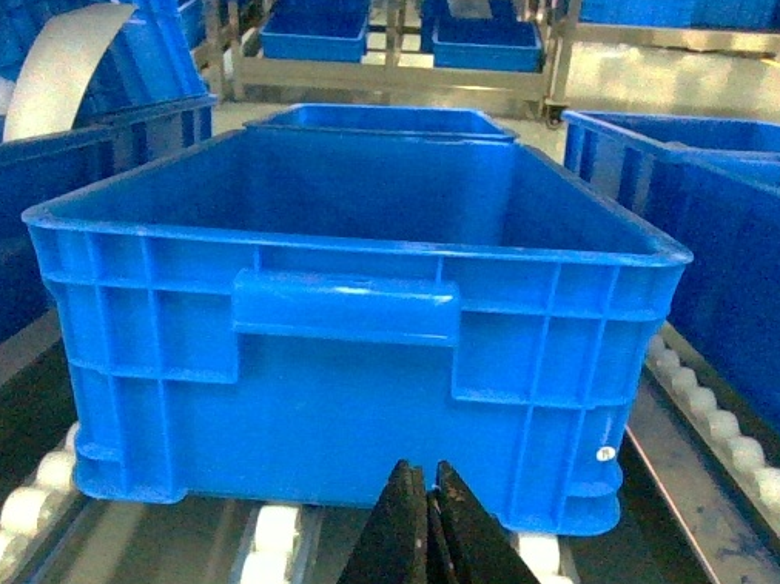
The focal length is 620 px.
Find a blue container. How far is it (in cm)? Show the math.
Location: (296, 335)
Endpoints: (57, 302), (644, 345)
Size in the image = √((644 - 57)² + (345 - 302)²) = 589 px
Real size ≈ 28.5 cm
Distance = focal length × real size / size in the image = 620 × 28.5 / 589 = 30.0 cm
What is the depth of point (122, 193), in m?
0.379
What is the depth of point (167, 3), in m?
0.952
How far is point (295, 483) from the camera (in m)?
0.344
